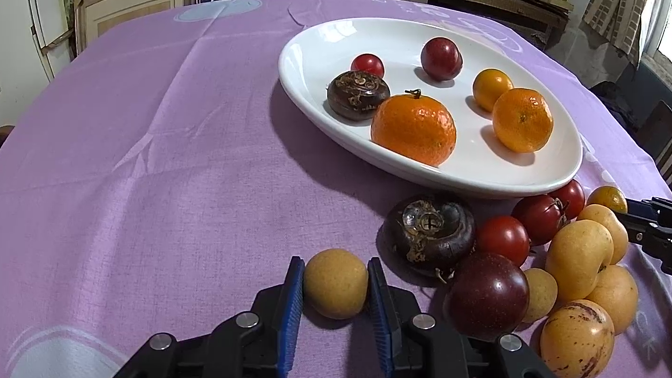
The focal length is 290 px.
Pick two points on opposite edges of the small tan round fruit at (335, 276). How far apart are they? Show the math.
Actual size ≈ 2.8 cm
Edge pixels: (333, 319), (337, 248)
Size in the image = √((337 - 333)² + (319 - 248)²) = 71 px
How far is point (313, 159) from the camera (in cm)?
18.0
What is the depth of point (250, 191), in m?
0.159
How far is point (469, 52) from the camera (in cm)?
28.1
